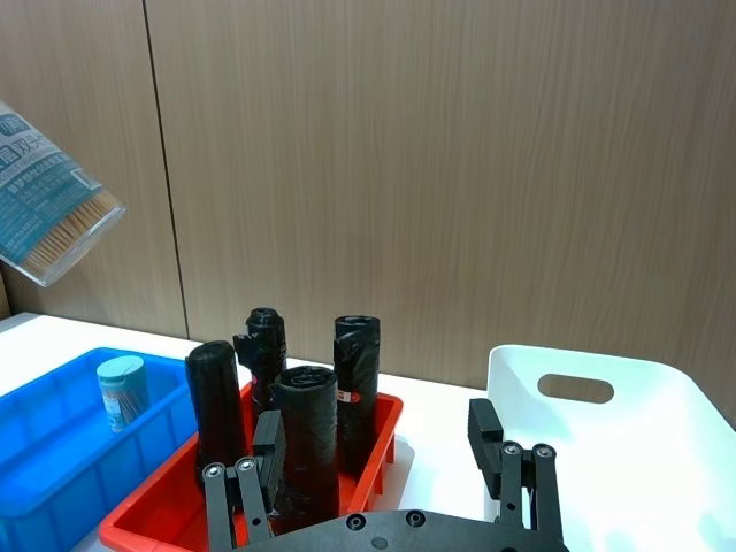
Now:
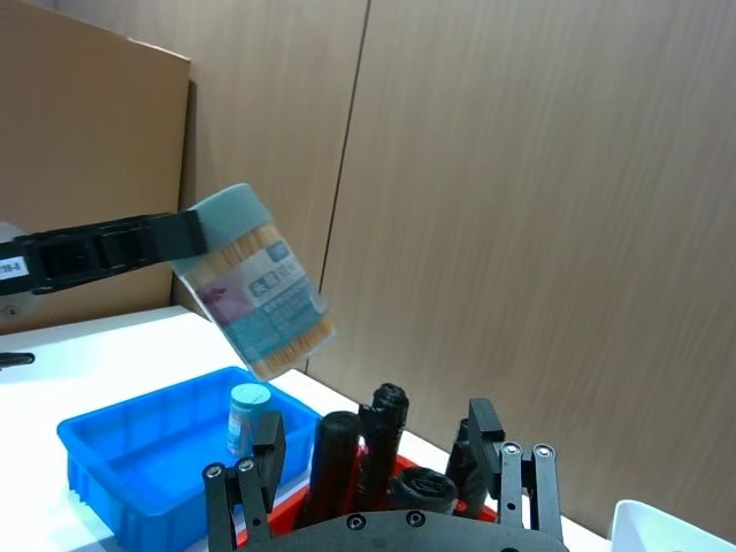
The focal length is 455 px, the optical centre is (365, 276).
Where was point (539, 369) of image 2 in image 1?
[406, 262]
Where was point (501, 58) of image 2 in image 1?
out of view
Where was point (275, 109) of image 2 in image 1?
[64, 58]
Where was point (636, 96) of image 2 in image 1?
out of view
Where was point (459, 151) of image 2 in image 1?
[277, 64]
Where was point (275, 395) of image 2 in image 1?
[151, 361]
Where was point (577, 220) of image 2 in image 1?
[404, 109]
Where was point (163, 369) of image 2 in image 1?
[18, 378]
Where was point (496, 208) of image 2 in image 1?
[327, 116]
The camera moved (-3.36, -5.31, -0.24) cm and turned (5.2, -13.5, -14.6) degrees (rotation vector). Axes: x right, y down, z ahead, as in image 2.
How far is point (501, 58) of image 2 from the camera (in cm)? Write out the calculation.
Match in image 1: out of view, so can't triangulate
Depth by eye ≈ 55.8 cm
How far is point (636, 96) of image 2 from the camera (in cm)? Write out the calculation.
Match in image 1: out of view, so can't triangulate
Depth by eye ≈ 48.6 cm
